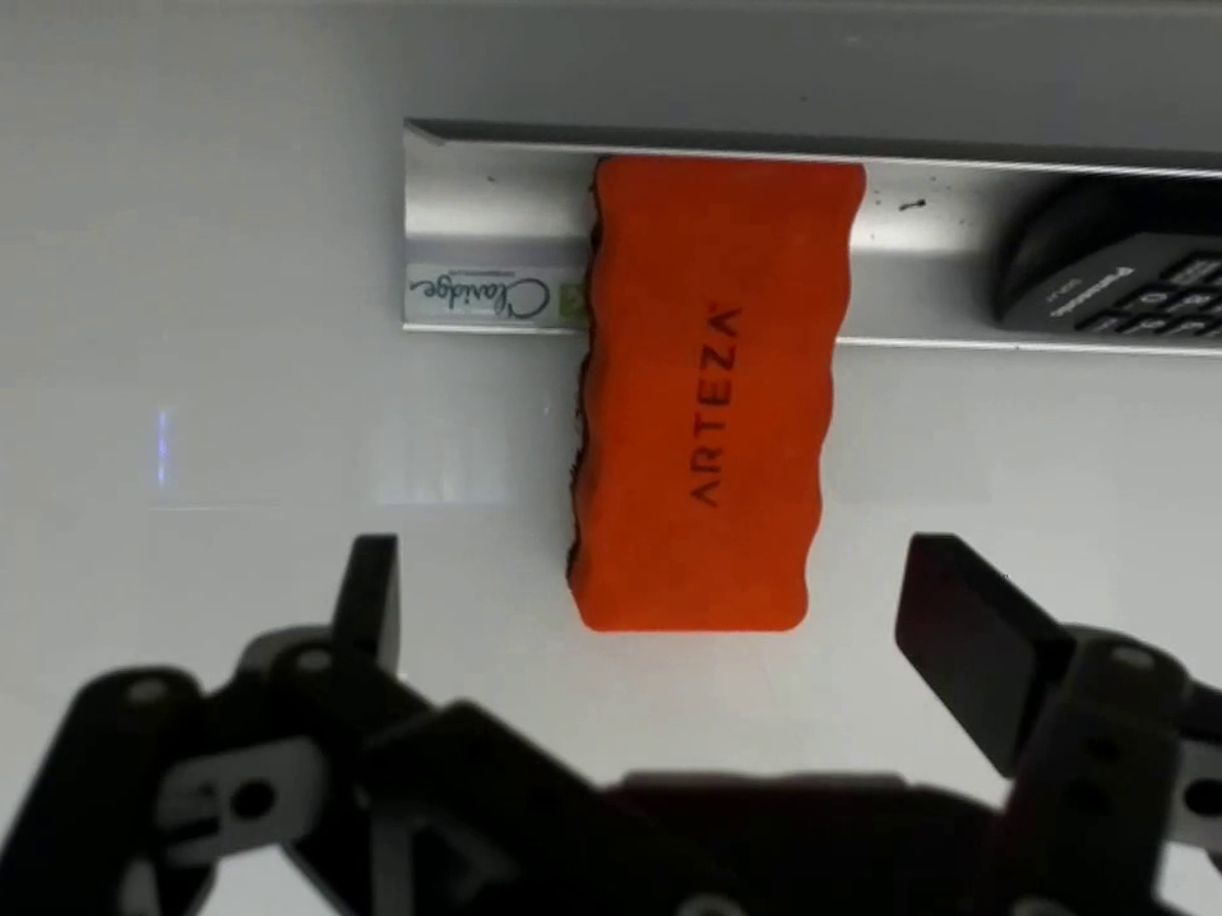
Q1. Say the whiteboard seen at 31,254 is blown leftward. Does it drift toward the middle or the edge of the image?
1. the edge
2. the middle
A1. 1.

Q2. If the robot shifts sideways to the camera's left, does it go toward or away from the whiteboard seen at 31,254?
1. away from
2. toward
A2. 2.

